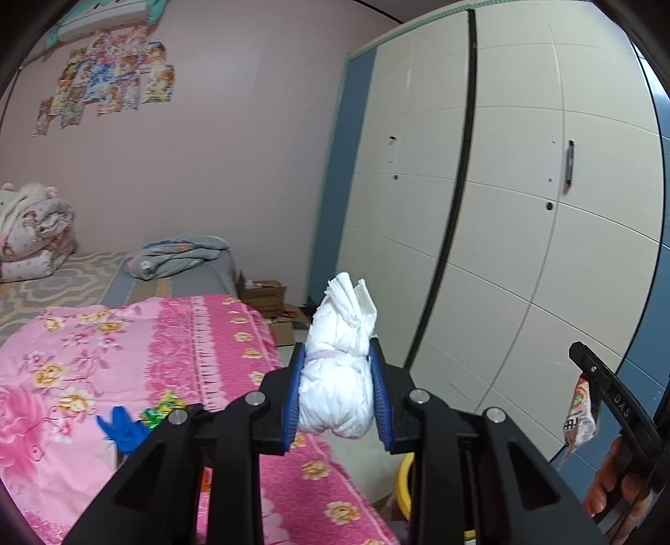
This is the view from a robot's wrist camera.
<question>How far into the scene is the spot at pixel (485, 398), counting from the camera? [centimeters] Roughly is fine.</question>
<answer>73 cm</answer>
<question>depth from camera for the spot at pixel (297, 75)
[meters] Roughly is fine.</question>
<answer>1.34 m</answer>
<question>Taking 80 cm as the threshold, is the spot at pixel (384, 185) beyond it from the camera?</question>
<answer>yes</answer>
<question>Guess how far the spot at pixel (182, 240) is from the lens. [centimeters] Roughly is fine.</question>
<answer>122 cm</answer>
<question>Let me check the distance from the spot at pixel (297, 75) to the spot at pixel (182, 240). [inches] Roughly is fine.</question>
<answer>53 in</answer>
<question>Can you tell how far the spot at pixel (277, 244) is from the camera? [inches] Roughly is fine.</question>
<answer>71 in</answer>
